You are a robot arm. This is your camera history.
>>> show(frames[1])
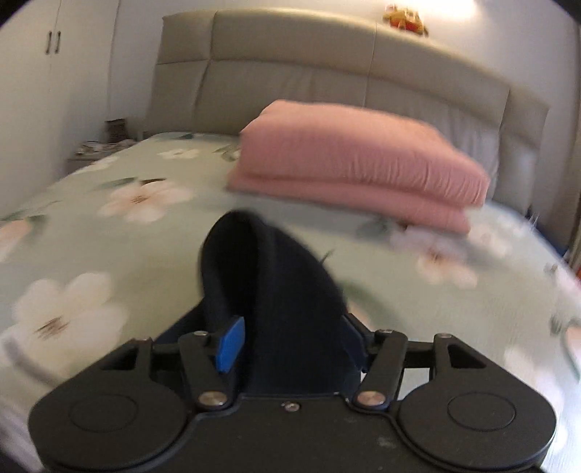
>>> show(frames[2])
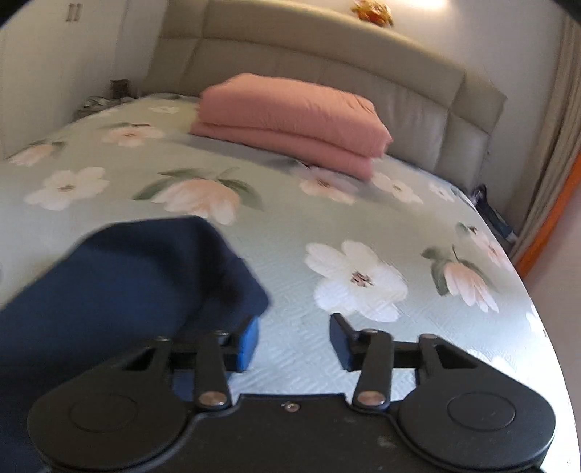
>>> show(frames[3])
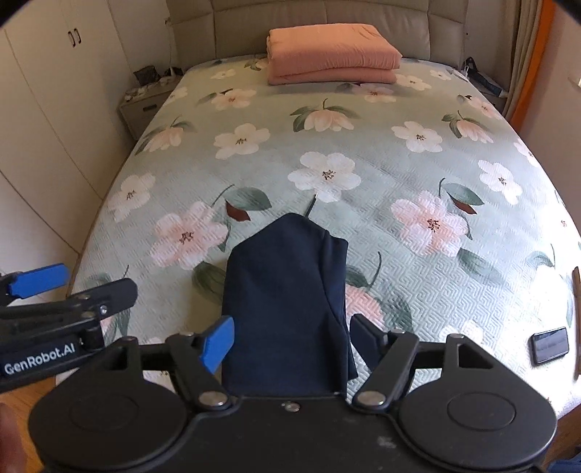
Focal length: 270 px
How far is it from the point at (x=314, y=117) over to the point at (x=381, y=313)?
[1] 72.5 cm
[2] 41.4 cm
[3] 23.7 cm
[1] 72.5 cm
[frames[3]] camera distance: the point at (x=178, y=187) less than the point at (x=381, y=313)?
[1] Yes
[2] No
[2] No
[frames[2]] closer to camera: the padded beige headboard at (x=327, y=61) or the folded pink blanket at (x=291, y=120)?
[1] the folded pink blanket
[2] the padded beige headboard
[1] the folded pink blanket
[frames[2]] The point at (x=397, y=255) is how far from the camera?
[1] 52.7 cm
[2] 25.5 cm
[1] 52.7 cm
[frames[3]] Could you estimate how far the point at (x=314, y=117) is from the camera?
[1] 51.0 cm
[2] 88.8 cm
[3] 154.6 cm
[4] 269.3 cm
[2] 88.8 cm
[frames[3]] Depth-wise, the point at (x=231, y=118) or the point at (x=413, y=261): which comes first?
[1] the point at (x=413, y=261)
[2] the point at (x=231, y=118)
[1] the point at (x=413, y=261)
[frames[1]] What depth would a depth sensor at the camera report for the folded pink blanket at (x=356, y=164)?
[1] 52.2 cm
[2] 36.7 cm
[1] 52.2 cm
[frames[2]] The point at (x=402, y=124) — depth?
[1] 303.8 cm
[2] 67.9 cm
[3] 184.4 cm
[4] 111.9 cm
[4] 111.9 cm
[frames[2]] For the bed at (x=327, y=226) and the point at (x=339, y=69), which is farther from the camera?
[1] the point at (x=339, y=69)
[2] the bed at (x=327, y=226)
[1] the point at (x=339, y=69)
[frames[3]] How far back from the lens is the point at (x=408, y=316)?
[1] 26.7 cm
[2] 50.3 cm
[2] 50.3 cm
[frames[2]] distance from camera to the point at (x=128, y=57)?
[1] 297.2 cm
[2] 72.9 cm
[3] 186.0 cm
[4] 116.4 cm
[4] 116.4 cm
